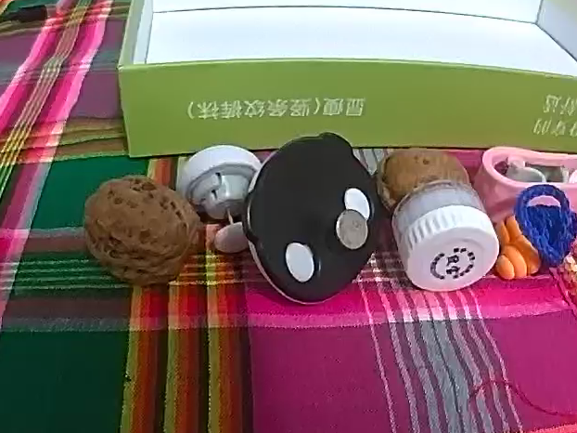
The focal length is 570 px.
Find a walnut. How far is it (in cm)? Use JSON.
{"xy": [140, 227], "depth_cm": 13.8}
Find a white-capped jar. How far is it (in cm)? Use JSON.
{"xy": [444, 237], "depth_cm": 13.8}
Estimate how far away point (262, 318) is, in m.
0.149
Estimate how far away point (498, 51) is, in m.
0.263
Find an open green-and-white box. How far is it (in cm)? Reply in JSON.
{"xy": [378, 106], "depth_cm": 18.4}
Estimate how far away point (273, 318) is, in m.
0.149
